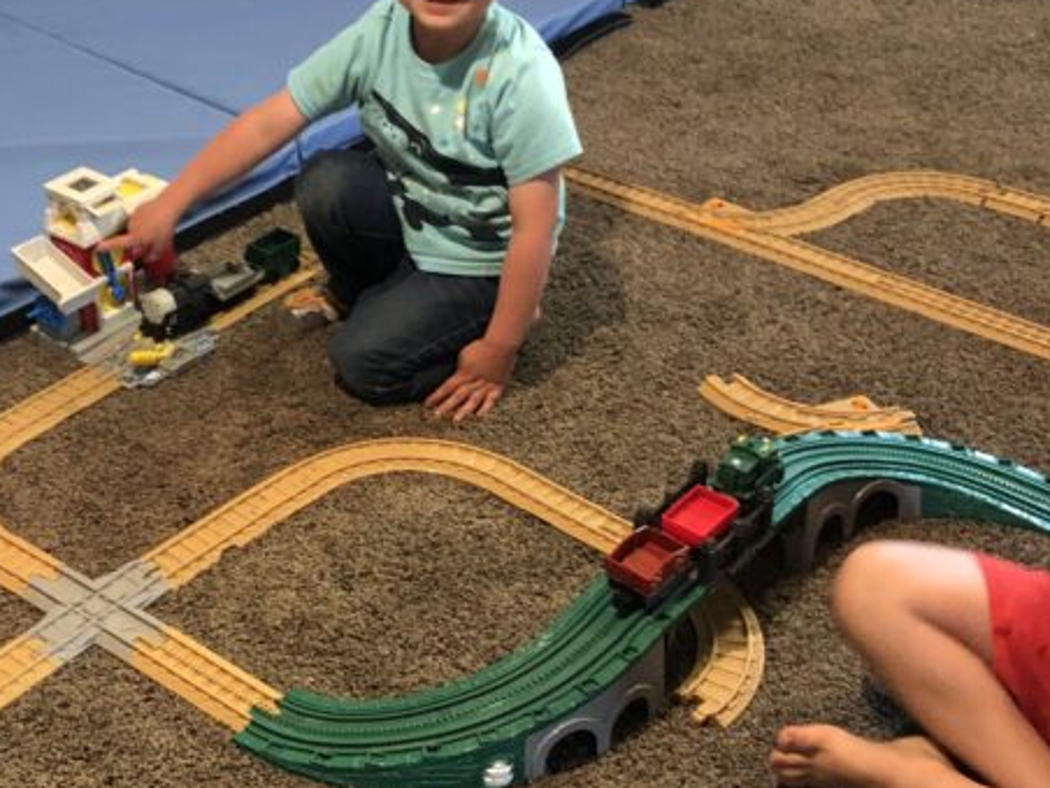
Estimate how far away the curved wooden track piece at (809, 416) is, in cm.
213.5
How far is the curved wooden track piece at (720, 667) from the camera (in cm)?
182.1
